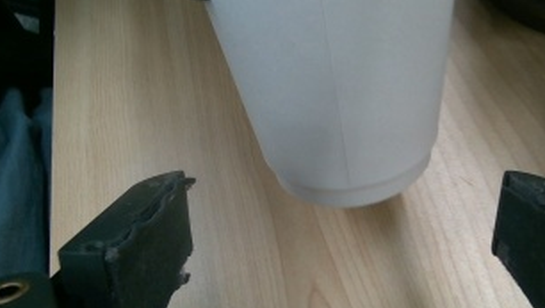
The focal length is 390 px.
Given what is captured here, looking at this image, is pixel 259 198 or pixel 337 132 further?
pixel 259 198

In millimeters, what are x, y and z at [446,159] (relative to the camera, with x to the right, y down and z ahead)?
(81, 2, 172)

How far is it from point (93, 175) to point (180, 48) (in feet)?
0.29

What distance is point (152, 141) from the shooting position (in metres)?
0.22

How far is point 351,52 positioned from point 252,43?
0.03 m

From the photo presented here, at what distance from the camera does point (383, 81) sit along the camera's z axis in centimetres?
10.2

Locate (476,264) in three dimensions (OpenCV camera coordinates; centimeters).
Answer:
(8.4, 4.6, 15.0)

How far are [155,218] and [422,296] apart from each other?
0.12 metres

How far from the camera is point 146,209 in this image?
7.9 cm

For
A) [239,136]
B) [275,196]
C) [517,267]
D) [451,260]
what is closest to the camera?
[517,267]

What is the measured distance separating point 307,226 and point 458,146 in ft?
0.26

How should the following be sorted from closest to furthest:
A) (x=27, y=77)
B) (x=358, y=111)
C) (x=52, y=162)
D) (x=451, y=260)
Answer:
(x=358, y=111) < (x=451, y=260) < (x=52, y=162) < (x=27, y=77)

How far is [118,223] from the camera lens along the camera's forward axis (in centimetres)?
7.3

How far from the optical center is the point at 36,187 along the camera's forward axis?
0.23 m

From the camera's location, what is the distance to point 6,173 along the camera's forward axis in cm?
22.1

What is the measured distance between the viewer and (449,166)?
0.558ft

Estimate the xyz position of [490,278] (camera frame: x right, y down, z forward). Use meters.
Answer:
(0.088, 0.051, 0.146)

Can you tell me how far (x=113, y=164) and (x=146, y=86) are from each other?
51 mm

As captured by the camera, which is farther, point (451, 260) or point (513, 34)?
point (513, 34)

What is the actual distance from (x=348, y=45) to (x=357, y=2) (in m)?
0.01

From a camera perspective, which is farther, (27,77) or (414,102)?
(27,77)

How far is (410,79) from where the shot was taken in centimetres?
10.4

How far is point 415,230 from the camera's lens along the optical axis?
16.3cm
